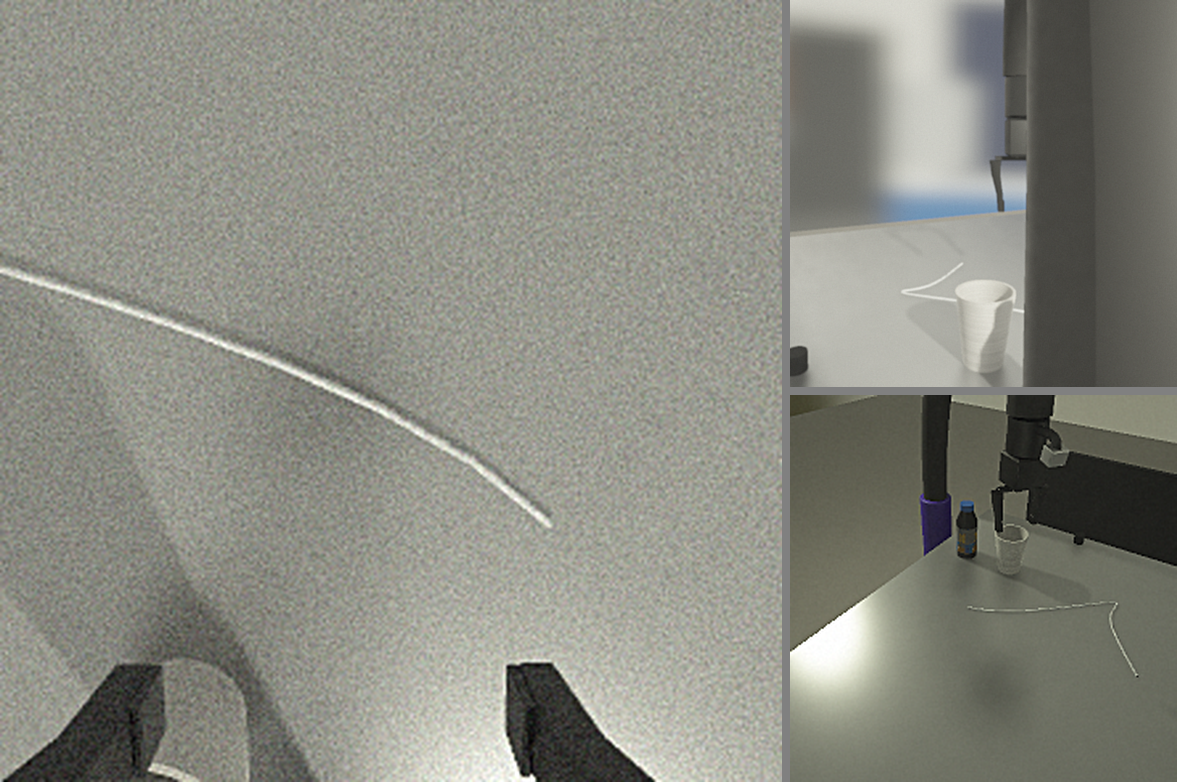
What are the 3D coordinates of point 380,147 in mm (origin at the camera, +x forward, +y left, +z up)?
(297, 4, 85)

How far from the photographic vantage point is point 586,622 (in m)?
0.33

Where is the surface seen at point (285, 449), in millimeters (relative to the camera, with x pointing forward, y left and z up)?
(307, 41, -23)

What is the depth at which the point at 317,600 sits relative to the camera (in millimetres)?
315

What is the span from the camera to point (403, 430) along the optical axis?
1.017ft

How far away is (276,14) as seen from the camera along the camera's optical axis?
0.950ft

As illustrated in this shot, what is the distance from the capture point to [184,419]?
303mm

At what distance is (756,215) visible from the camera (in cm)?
31.0

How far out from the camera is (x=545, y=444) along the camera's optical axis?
31.5 cm

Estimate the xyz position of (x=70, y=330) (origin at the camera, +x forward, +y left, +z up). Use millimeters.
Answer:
(296, 118, 21)

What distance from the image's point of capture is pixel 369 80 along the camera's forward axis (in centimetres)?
29.4

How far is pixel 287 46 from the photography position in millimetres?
291
